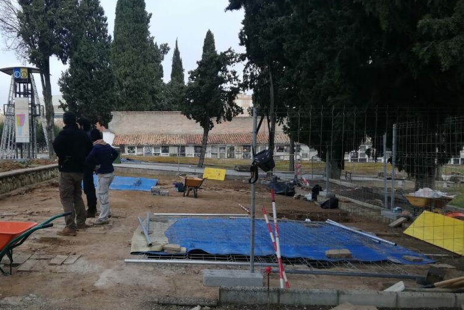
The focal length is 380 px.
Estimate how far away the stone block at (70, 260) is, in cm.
547.3
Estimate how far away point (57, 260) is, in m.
5.402
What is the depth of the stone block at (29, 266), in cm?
521.1
